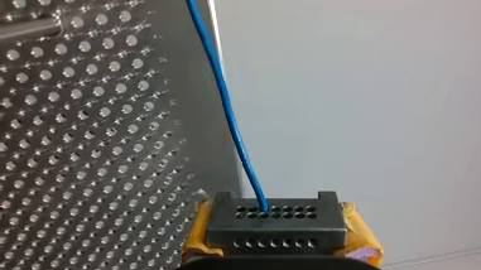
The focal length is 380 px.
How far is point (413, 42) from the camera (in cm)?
101.1
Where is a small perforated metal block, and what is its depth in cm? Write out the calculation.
Pixel: (299, 228)
Opposite edges: (210, 223), (344, 223)
Span in the image = 344 - 210 = 134 px
Actual span ≈ 4.0 cm
Depth = focal length · actual span / span in the image = 380 · 4.0 / 134 = 11.3 cm
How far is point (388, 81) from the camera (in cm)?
104.7
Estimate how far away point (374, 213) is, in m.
1.258
